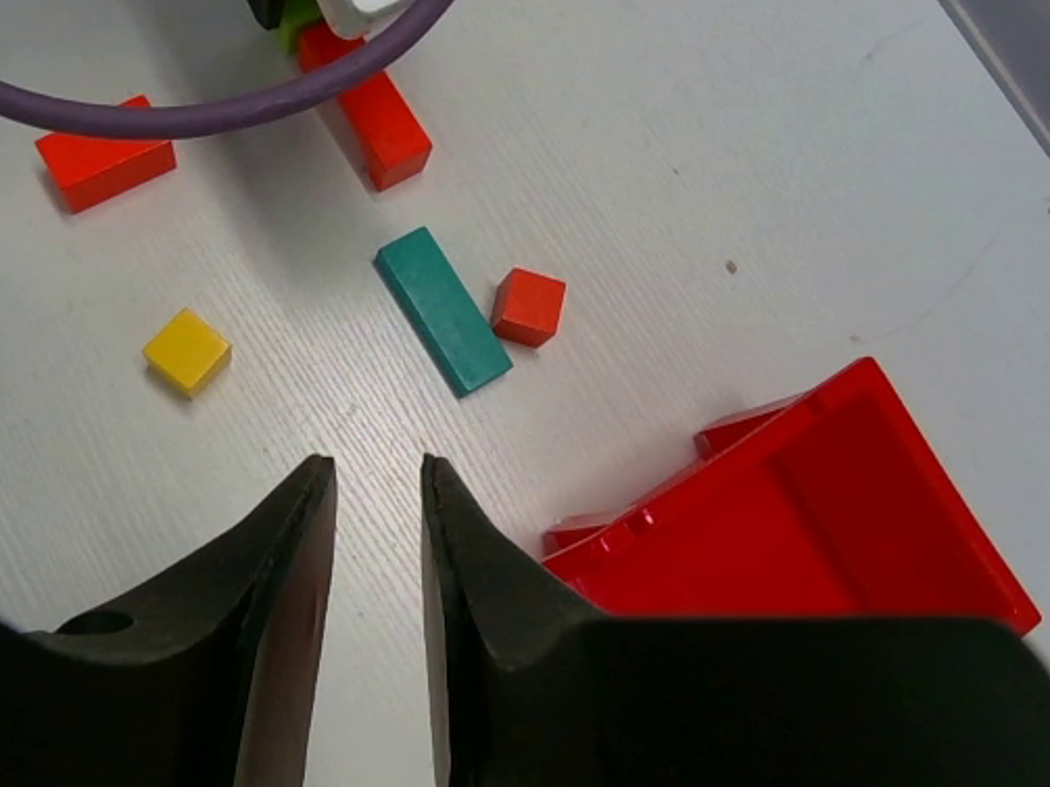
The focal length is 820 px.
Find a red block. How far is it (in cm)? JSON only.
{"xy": [92, 170], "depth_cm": 33.4}
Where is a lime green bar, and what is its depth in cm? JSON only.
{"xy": [289, 34], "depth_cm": 37.0}
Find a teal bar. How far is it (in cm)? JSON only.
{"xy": [414, 268], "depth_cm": 36.2}
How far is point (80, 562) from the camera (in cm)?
32.3
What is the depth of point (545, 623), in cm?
7.7
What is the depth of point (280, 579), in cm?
10.0
